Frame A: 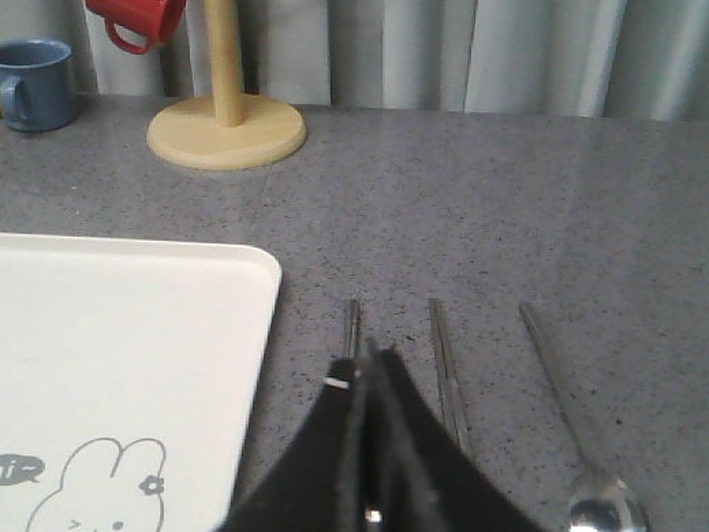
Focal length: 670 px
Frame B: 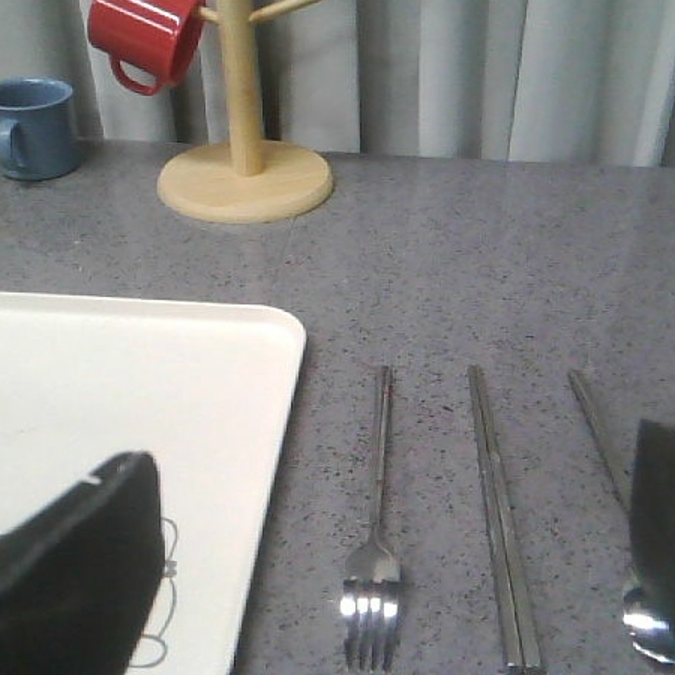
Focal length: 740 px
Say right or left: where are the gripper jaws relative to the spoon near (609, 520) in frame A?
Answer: Left.
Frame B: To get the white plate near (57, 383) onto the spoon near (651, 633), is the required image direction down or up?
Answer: Down.
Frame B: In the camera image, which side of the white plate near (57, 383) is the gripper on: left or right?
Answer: Right.
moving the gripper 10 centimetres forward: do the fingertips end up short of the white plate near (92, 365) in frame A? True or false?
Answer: True.
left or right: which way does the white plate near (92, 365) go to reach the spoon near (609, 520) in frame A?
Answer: Right.
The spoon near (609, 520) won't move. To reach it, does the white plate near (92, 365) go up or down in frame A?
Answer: Down.
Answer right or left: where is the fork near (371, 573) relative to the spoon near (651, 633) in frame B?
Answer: Left.
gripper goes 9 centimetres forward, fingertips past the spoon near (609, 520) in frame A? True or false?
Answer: False.
